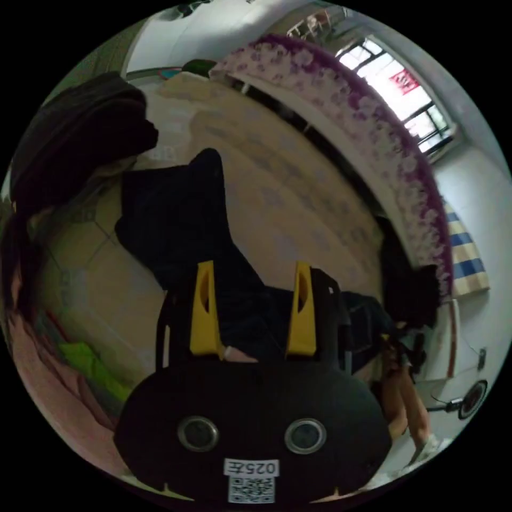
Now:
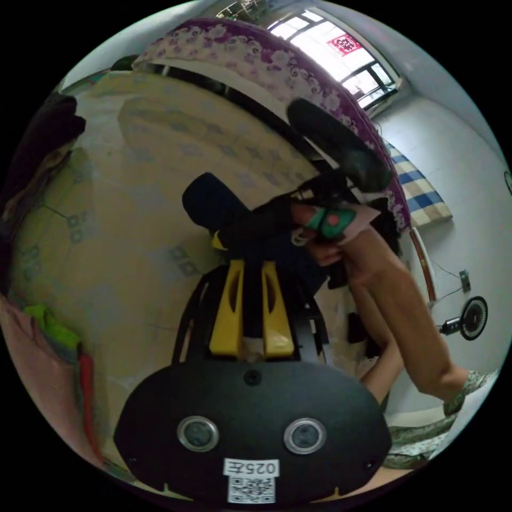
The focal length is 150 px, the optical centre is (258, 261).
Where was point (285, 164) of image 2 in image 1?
[352, 219]
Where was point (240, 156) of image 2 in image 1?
[316, 208]
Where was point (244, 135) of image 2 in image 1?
[321, 183]
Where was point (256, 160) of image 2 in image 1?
[329, 214]
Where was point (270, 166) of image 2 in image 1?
[339, 221]
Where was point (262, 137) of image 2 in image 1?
[336, 187]
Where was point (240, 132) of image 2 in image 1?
[317, 179]
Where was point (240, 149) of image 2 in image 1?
[316, 199]
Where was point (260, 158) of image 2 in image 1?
[332, 211]
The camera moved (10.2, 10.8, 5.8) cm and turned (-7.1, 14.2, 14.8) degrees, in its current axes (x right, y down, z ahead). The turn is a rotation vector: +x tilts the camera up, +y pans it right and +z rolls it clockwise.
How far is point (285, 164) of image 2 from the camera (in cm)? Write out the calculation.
Same point in image 1: (352, 219)
Lens distortion: too large to triangulate
Depth by eye ~ 75.7 cm
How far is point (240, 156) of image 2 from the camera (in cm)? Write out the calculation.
Same point in image 1: (316, 208)
Lens distortion: too large to triangulate
Depth by eye ~ 56.1 cm
